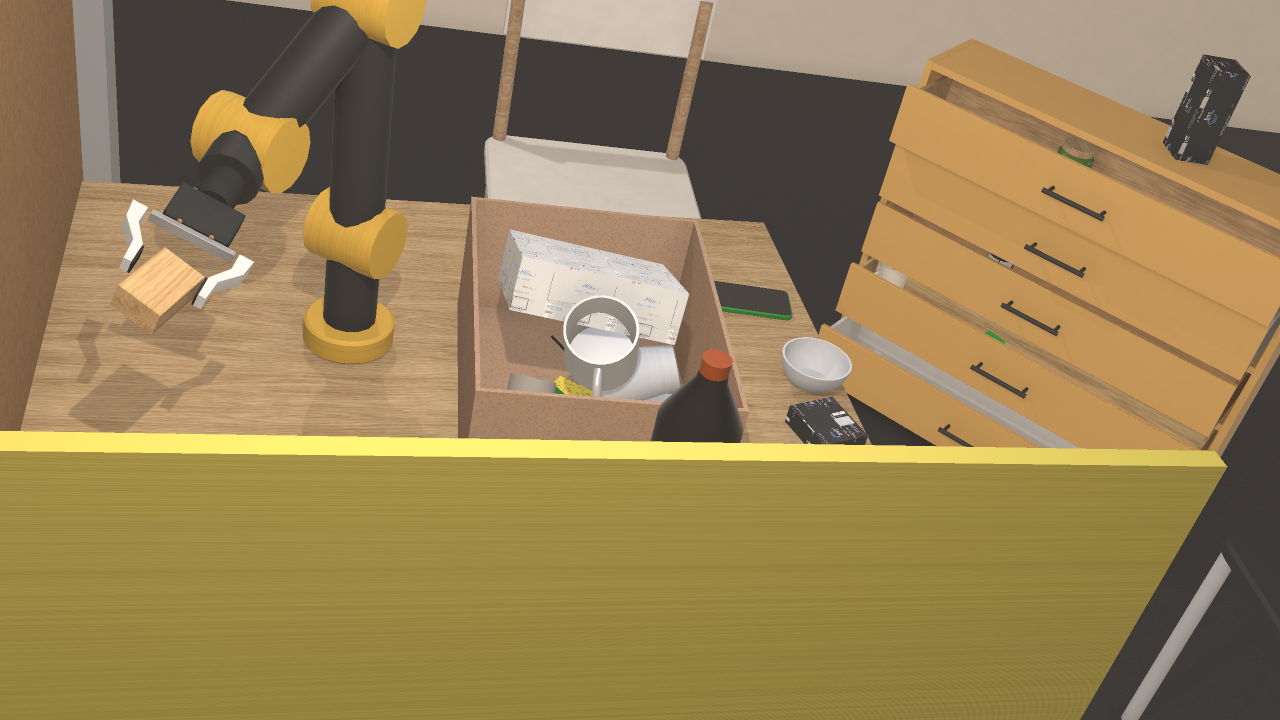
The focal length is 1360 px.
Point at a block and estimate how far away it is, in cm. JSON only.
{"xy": [157, 290], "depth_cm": 128.9}
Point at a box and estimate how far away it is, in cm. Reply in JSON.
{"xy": [587, 274], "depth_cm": 158.7}
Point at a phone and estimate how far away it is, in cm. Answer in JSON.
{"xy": [754, 300], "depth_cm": 198.3}
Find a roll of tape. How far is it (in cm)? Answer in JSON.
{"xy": [530, 384], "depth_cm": 153.6}
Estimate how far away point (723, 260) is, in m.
2.07
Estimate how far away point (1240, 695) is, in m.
2.64
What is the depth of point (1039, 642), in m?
1.23
